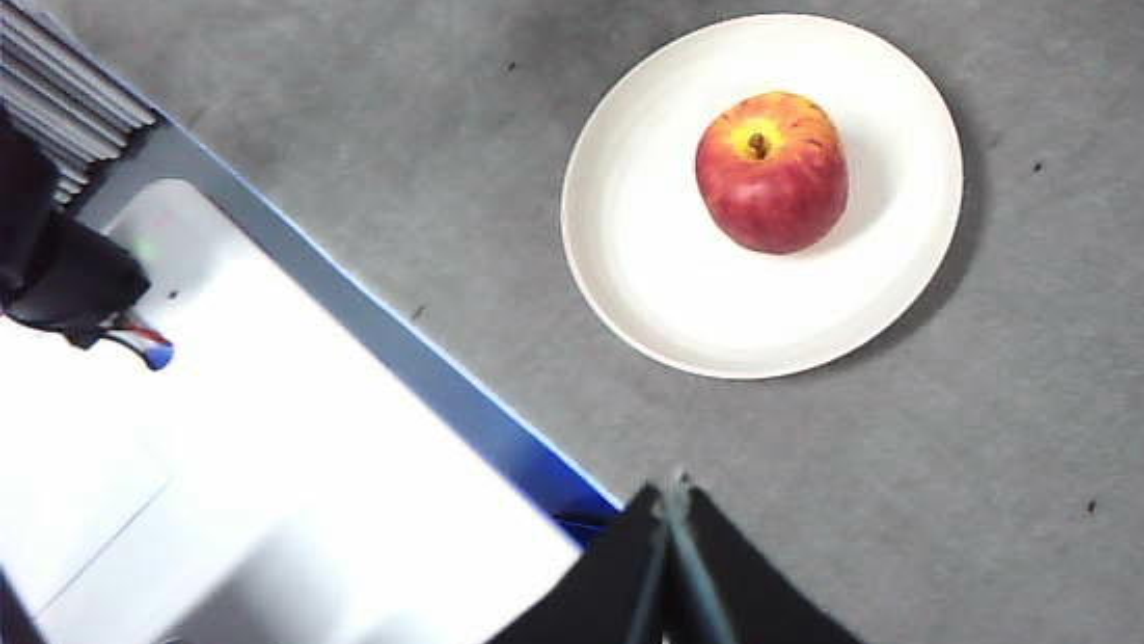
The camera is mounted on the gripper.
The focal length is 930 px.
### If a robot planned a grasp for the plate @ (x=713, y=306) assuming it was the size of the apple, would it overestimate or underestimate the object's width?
Underestimate.

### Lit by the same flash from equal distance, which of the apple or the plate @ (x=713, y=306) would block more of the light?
The plate.

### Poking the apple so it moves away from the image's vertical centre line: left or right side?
Left.

